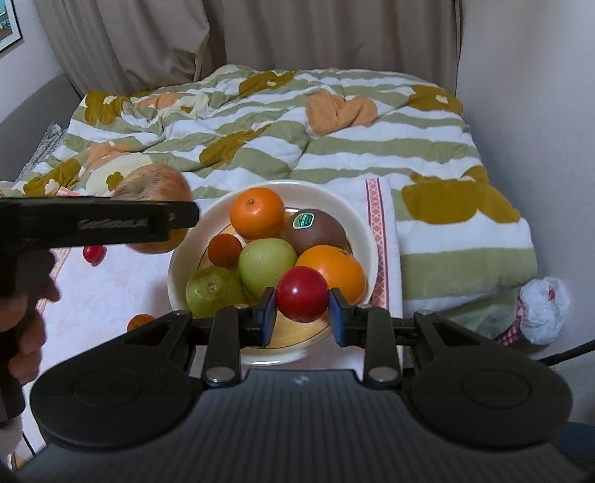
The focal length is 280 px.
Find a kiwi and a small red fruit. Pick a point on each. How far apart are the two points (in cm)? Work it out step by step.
Kiwi: pixel (311, 227), depth ≈ 25.0 cm
Small red fruit: pixel (302, 291), depth ≈ 13.2 cm
Gap in the image plane ≈ 3.3 cm
Depth gap = 25.0 - 13.2 = 11.8 cm
Total distance = √(gap in the image plane² + depth gap²) = √(3.3² + 11.8²) = 12.3 cm
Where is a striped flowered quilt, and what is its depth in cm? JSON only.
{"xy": [234, 129], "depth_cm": 81.4}
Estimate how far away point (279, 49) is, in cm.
114.1
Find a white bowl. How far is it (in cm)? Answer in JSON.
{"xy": [298, 195], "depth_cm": 31.0}
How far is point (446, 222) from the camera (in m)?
0.408
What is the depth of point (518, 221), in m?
0.365
